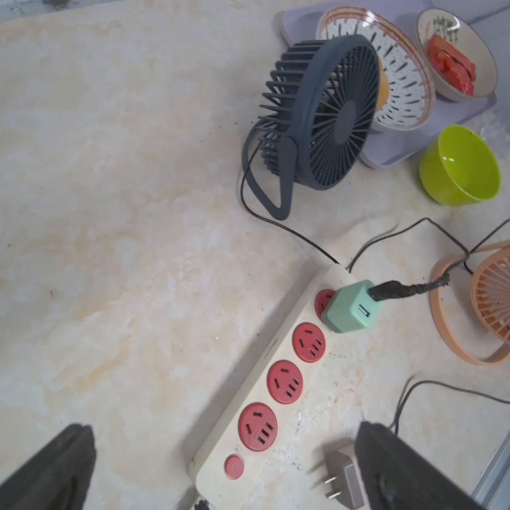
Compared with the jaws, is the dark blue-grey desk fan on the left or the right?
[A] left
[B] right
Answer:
[B] right
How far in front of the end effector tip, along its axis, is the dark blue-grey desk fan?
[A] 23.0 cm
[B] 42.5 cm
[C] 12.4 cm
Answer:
[A] 23.0 cm
